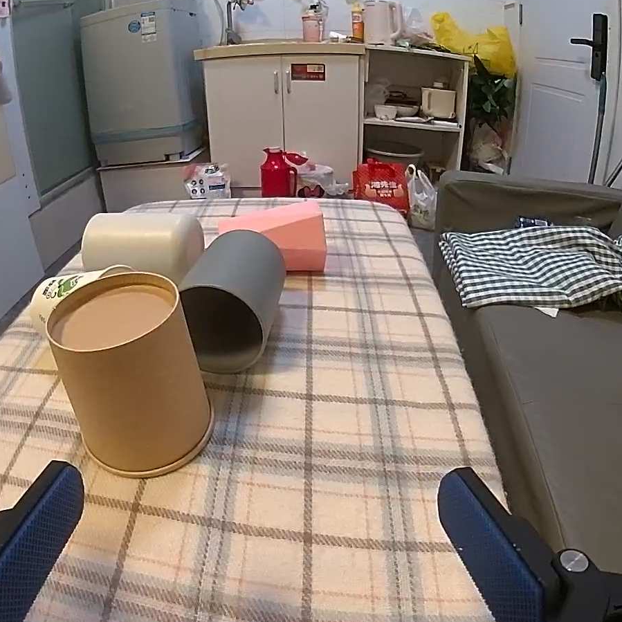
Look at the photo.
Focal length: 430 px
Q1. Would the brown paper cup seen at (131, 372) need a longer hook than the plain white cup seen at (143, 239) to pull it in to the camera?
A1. no

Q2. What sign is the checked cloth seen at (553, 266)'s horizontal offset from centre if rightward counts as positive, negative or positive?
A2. positive

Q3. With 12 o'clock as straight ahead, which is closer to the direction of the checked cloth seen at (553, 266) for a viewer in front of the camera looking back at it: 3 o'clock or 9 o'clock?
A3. 9 o'clock

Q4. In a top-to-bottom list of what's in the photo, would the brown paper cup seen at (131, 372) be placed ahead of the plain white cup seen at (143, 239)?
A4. no

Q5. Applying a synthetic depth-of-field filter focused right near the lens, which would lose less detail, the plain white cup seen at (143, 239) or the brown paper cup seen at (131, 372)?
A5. the brown paper cup

